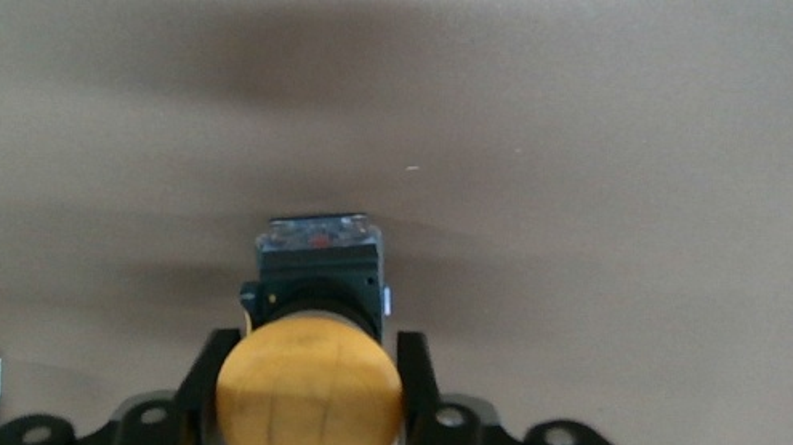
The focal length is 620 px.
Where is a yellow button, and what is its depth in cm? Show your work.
Location: (306, 389)
Opposite edges: (217, 404), (401, 404)
Apparent span = 401 - 217 = 184 px
True span ≈ 3.7 cm
Depth = focal length * true span / apparent span = 620 * 3.7 / 184 = 12.5 cm
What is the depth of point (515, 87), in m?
0.191
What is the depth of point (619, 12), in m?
0.186
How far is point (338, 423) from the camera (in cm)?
12.1
